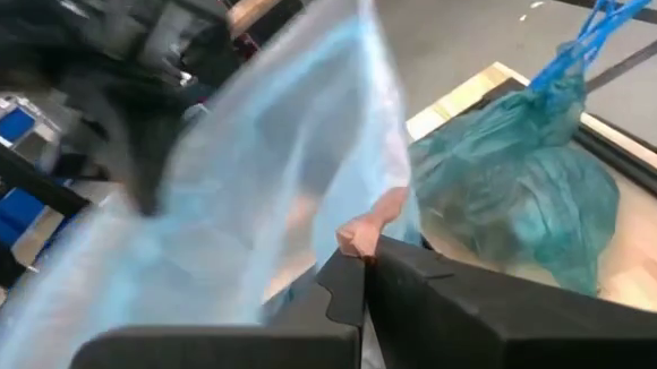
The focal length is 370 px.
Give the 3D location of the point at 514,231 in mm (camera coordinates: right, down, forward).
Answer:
(207, 52, 406)

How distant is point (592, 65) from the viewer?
5.533 ft

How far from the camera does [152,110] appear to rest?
22.2 cm

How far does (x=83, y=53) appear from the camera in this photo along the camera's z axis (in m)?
0.211

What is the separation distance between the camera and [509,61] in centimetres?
205.2

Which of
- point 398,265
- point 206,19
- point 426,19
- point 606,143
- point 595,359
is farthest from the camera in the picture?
point 426,19

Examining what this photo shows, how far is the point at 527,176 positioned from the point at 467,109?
325 mm

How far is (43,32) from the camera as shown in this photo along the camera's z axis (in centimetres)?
19.5

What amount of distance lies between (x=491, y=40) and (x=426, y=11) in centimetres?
103.1

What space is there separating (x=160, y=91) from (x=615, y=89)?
6.201ft

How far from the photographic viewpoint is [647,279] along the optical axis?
1.212 feet

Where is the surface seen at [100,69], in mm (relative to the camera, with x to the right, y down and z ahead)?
(-132, -67, 210)

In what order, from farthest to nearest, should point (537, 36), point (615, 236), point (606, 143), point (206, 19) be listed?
1. point (537, 36)
2. point (606, 143)
3. point (615, 236)
4. point (206, 19)

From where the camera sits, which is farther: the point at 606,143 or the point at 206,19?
the point at 606,143

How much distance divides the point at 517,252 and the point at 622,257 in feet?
0.340

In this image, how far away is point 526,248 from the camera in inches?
16.13

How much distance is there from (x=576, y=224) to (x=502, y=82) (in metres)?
0.405

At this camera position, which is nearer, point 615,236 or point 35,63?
point 35,63

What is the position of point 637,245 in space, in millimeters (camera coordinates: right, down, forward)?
(333, 65, 394)

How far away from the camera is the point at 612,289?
38.1 cm

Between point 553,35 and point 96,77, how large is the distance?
2.352 m

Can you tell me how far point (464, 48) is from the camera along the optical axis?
2415mm

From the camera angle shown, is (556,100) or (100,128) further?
(556,100)
